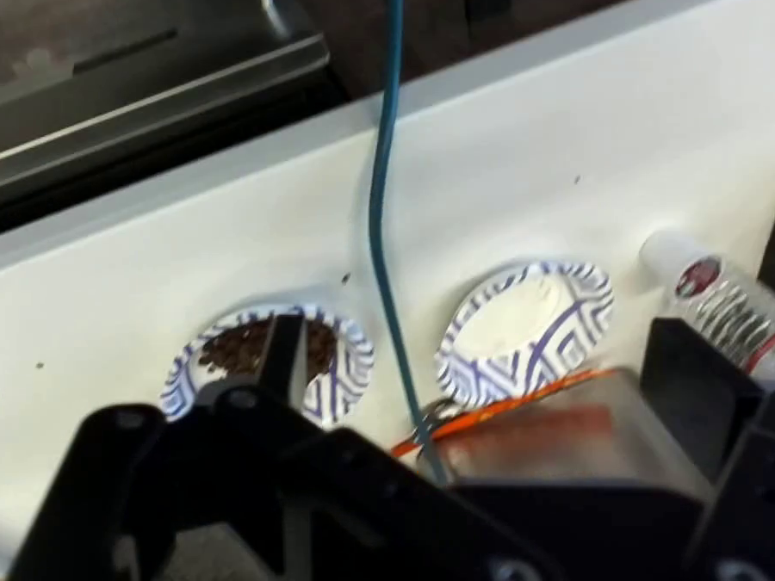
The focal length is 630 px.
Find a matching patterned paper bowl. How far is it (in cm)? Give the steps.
Pixel: (542, 304)
Opposite edges: (436, 357), (613, 302)
Apparent size = sqrt((613 - 436)^2 + (357 - 302)^2) = 185 px
Physical size ≈ 14.6 cm
Distance = focal length * physical size / apparent size = 630 * 14.6 / 185 = 49.7 cm
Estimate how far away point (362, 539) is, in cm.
8.2
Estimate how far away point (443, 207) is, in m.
0.424
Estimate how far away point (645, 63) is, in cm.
39.4
